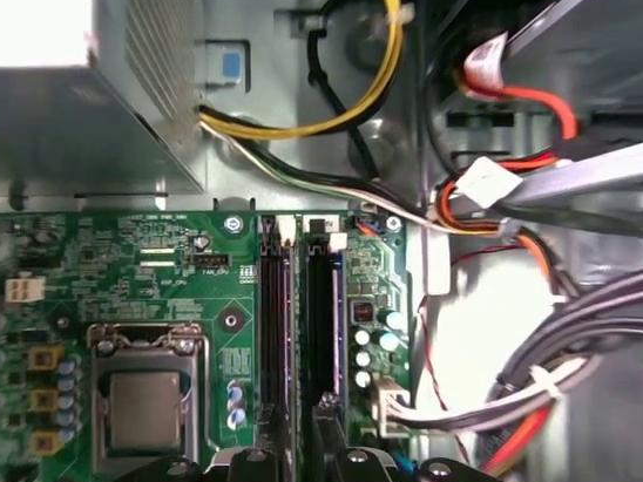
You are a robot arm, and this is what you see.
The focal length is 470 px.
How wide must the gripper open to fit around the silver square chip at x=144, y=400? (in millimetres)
Close to 31 mm.
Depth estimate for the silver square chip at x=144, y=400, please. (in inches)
Somewhere near 8.0 in.
